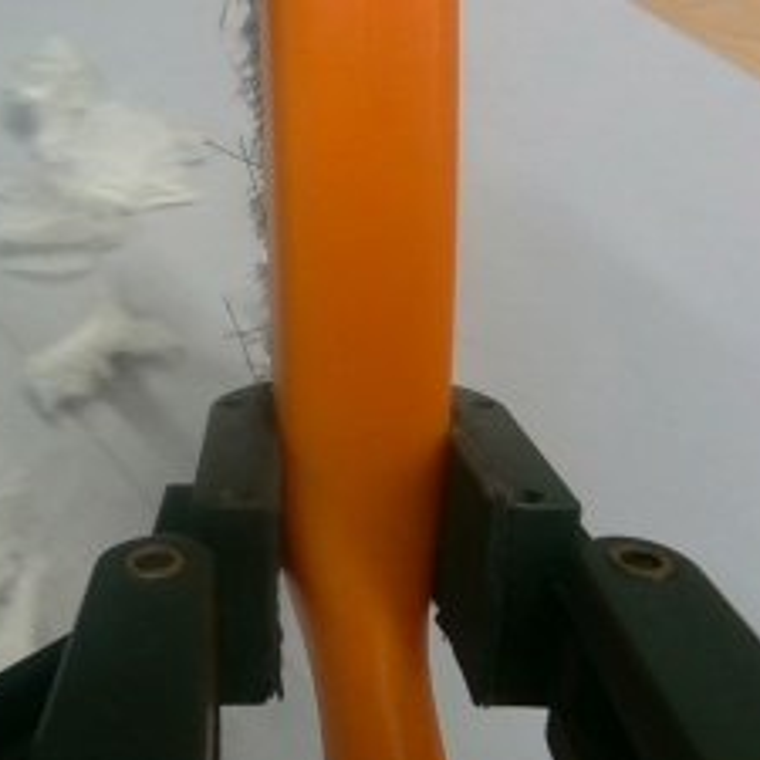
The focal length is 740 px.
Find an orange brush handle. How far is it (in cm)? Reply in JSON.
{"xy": [359, 76], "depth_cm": 8.0}
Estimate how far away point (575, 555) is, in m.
0.073
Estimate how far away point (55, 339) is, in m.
0.239
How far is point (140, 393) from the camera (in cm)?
23.0
